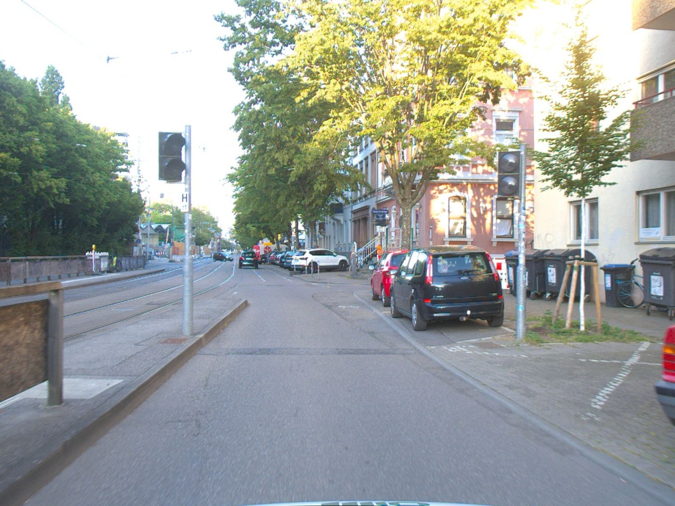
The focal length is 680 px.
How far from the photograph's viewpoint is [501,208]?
35467mm

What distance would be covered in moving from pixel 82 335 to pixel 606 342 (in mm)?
8879

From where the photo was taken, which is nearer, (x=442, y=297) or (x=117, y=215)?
(x=442, y=297)

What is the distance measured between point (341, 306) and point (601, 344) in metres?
9.48

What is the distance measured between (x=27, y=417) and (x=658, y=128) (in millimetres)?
13159

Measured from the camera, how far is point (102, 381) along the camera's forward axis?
7073 mm

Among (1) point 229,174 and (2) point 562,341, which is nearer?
(2) point 562,341

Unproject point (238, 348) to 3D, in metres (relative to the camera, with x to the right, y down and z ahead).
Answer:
(-1.57, 1.43, 10.78)

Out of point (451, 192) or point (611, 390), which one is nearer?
point (611, 390)

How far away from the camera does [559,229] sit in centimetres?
2163

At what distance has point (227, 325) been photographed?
13.7 meters

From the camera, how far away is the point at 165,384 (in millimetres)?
7785

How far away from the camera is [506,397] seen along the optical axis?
23.4 ft

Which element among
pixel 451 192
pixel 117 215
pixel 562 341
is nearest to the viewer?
pixel 562 341

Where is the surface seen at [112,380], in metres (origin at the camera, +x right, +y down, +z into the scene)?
(-2.35, 1.27, 7.12)

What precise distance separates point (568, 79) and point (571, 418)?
8090 mm

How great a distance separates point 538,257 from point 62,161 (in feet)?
139

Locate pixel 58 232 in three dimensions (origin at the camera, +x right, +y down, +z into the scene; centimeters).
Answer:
(-2538, -182, 6195)

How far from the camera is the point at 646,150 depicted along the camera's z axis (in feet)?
47.7

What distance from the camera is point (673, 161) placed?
16.0m

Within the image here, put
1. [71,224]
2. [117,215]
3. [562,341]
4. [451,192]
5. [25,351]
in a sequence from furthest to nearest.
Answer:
[117,215] → [71,224] → [451,192] → [562,341] → [25,351]

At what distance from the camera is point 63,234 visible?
62.1 metres

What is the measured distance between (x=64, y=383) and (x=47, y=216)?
54.2 metres
